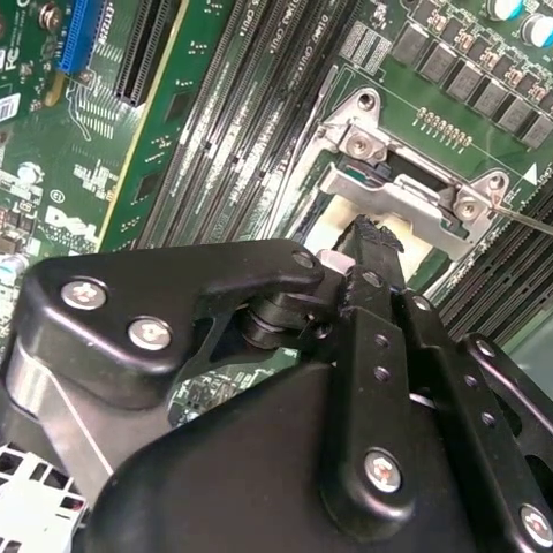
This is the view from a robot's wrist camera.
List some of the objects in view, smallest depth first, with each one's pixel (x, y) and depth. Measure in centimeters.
black memory slot: [146, 43], 13.4 cm
green circuit board: [197, 395], 23.0 cm

